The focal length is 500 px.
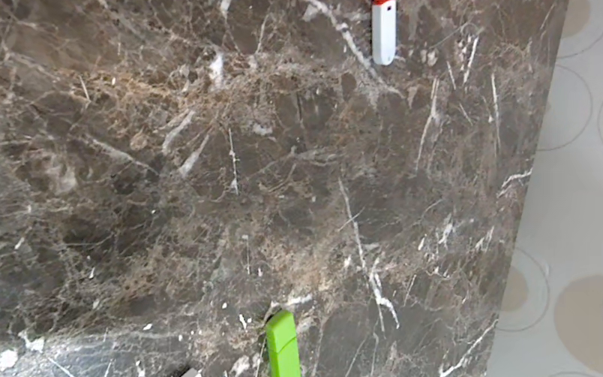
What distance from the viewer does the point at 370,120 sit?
356 mm

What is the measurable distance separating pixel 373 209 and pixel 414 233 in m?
0.077

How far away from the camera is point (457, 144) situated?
1.573 feet

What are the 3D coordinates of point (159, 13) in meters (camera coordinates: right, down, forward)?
(-0.061, -0.070, 0.203)

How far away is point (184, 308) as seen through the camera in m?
0.255

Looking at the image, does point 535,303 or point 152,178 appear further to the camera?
point 535,303

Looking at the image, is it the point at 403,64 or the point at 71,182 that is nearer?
the point at 71,182

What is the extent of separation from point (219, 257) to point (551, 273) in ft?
1.881

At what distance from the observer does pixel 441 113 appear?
442 millimetres

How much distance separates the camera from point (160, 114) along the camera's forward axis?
0.216m

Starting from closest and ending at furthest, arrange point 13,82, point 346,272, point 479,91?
point 13,82
point 346,272
point 479,91

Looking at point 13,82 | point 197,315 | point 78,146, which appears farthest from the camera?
point 197,315

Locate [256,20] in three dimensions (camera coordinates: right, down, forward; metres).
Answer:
(-0.024, -0.080, 0.251)

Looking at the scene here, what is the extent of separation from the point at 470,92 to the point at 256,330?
0.290 meters

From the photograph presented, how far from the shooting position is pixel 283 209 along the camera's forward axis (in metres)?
0.302

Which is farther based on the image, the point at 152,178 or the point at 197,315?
the point at 197,315

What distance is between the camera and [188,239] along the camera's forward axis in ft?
0.809

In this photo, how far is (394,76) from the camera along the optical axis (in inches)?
14.59

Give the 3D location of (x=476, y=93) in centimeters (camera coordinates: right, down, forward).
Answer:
(15.0, -8.2, 48.9)

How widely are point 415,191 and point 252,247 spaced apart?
0.619ft

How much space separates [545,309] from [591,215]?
0.401 ft

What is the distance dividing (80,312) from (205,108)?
10.2 cm

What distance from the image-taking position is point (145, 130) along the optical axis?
21.1 cm
